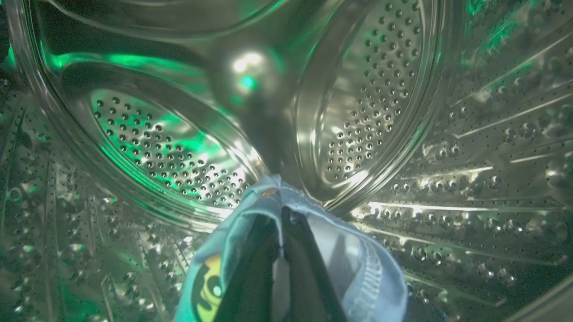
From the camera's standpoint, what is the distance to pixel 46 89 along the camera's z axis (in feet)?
0.78

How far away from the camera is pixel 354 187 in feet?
1.04

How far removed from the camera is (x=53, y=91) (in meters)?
0.24

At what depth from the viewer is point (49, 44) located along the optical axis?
21.7 cm

